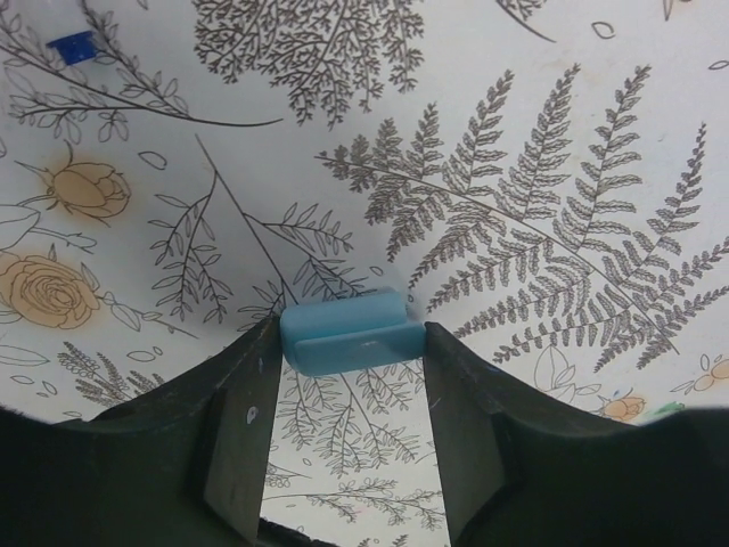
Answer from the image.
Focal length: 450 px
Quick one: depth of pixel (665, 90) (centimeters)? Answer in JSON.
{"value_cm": 12.1}
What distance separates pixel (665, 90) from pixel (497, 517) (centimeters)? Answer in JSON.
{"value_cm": 12.0}
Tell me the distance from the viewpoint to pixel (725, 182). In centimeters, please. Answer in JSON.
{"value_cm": 13.8}
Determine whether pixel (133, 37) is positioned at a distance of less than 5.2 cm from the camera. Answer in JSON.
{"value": false}
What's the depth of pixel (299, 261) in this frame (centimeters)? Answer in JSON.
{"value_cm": 13.8}
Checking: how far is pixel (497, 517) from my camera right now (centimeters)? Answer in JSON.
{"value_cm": 7.3}
